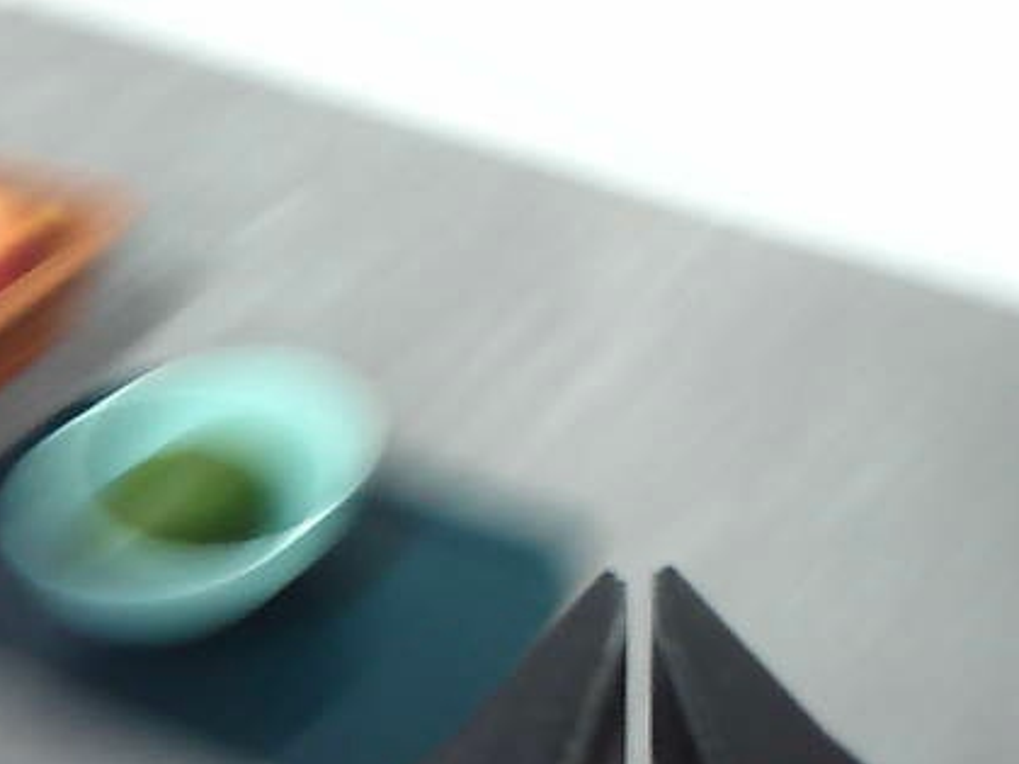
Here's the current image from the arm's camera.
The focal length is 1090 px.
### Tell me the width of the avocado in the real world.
~0.041 m.

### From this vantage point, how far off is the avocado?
~0.434 m.

